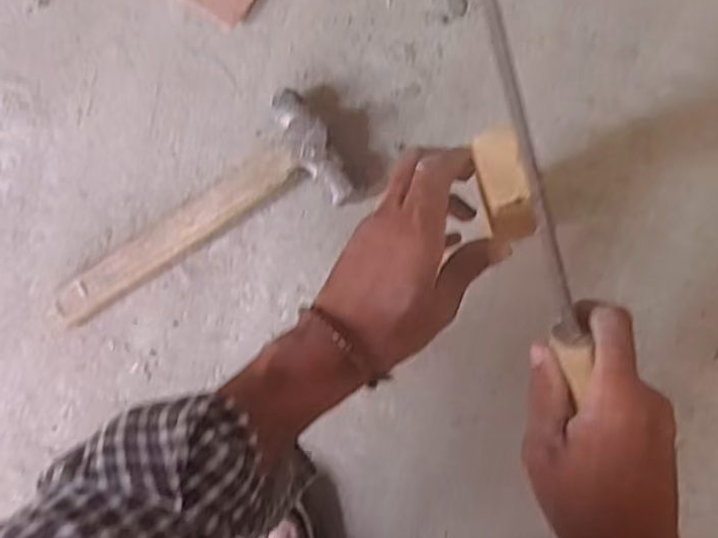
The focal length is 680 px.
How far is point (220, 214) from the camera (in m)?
0.49
